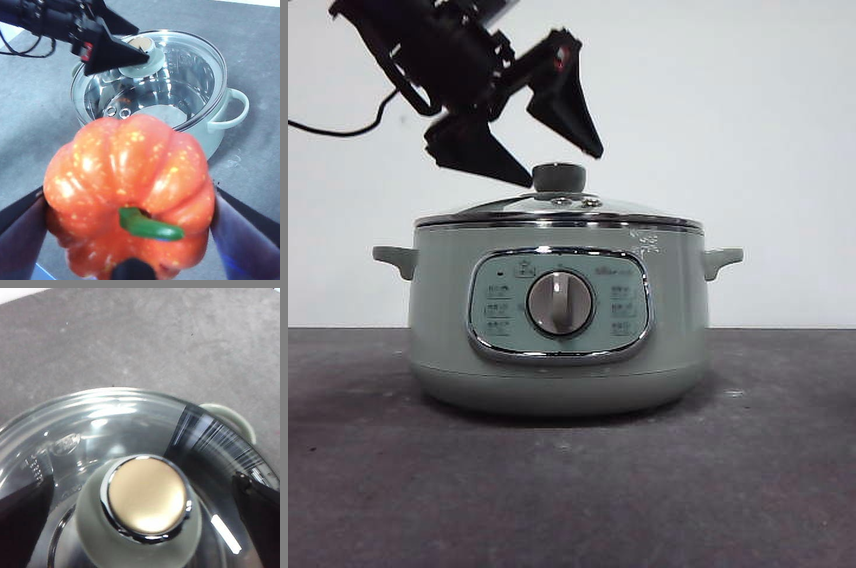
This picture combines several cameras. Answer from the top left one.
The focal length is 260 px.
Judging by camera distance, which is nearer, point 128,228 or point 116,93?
point 128,228

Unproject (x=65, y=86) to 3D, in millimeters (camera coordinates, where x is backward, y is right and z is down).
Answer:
(-659, -189, -135)

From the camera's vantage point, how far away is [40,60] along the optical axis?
75.0 cm

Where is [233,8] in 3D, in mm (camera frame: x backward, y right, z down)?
(-730, 253, -355)

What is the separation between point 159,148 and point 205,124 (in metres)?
0.266

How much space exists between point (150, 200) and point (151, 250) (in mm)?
25

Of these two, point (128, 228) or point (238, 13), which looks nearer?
point (128, 228)

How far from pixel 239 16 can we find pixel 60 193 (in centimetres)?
74.8

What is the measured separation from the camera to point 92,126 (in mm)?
114

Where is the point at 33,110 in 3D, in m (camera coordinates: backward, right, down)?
(-0.622, -0.254, -0.070)

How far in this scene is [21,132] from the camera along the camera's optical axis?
584 mm

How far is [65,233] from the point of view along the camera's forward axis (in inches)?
4.40

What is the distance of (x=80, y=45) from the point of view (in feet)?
1.092

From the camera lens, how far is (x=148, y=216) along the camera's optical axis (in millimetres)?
104

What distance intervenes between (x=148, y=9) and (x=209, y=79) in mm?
492

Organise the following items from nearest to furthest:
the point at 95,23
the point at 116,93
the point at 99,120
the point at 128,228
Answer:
the point at 128,228, the point at 99,120, the point at 95,23, the point at 116,93

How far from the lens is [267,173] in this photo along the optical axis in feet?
1.419

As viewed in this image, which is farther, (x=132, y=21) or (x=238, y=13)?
(x=132, y=21)

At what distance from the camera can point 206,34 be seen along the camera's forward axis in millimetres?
683

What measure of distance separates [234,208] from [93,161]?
0.061 metres

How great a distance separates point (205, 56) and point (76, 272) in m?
0.396

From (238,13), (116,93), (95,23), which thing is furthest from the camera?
(238,13)

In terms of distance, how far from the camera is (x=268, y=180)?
0.426 meters
